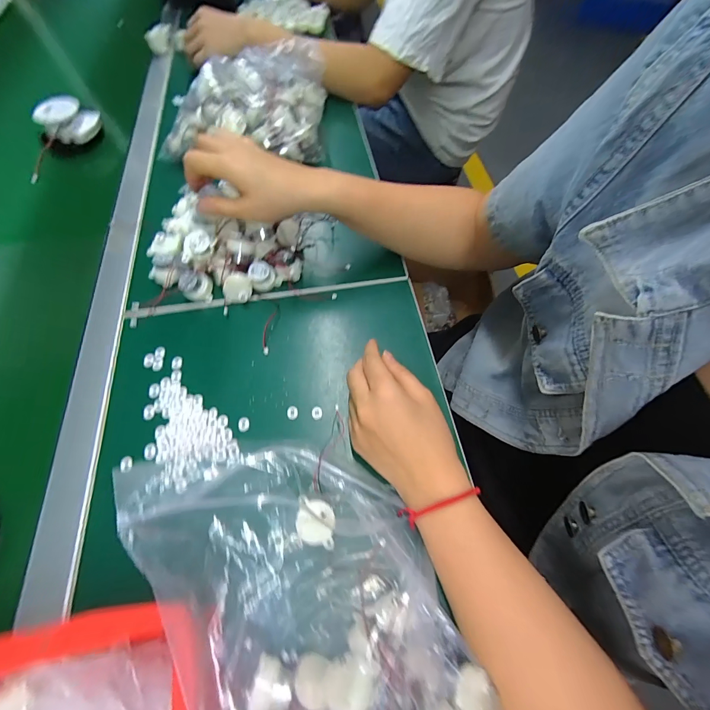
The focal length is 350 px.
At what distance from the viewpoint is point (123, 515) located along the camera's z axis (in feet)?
0.739

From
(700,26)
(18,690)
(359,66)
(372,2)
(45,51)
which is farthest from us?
(45,51)

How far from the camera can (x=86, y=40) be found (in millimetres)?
1275

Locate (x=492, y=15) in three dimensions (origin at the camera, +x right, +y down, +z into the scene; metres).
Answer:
(0.251, -0.621, 0.633)

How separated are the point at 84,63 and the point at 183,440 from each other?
1601 millimetres

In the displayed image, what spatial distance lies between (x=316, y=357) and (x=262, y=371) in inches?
2.41

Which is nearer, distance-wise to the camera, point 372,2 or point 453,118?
point 453,118

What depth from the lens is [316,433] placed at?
1.123ft

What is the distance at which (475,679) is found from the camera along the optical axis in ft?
0.737

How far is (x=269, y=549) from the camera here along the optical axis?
203 mm

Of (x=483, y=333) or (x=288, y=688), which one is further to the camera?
(x=483, y=333)

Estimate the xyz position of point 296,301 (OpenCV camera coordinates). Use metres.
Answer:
(-0.072, -0.065, 0.422)

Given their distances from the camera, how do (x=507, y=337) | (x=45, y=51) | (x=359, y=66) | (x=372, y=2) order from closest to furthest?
(x=507, y=337), (x=359, y=66), (x=372, y=2), (x=45, y=51)

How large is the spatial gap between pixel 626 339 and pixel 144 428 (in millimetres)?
408

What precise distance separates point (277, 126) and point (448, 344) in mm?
407

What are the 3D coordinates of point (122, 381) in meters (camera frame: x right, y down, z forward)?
(-0.251, 0.029, 0.374)

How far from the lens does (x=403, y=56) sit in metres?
0.575

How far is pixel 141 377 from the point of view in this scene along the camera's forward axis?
0.374 meters

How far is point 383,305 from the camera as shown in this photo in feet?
1.392

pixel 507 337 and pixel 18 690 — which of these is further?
pixel 507 337

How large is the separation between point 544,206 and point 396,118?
2.294 ft

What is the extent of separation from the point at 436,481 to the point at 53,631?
25.7 cm

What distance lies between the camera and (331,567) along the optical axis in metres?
0.285
